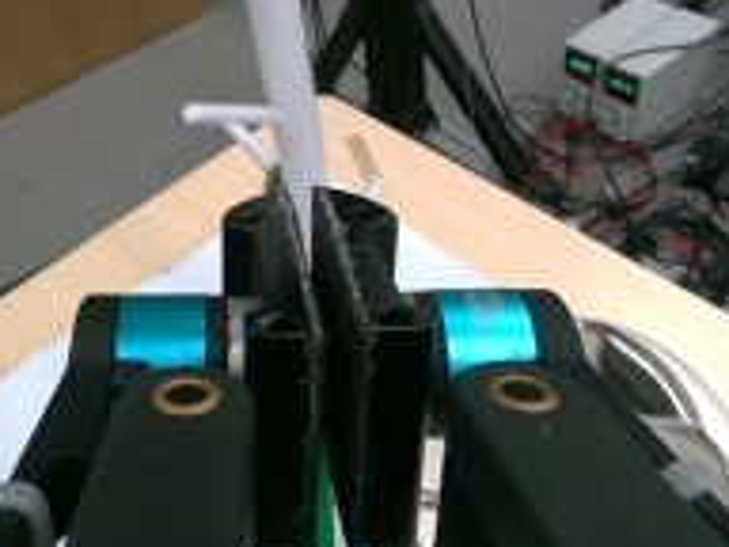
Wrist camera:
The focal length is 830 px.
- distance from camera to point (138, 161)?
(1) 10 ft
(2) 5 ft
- (2) 5 ft
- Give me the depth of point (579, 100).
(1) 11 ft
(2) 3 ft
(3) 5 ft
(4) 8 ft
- (3) 5 ft
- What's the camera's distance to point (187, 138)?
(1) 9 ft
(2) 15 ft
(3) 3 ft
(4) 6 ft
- (4) 6 ft
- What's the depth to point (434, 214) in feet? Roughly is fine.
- 2 ft
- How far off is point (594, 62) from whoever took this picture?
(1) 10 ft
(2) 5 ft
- (2) 5 ft
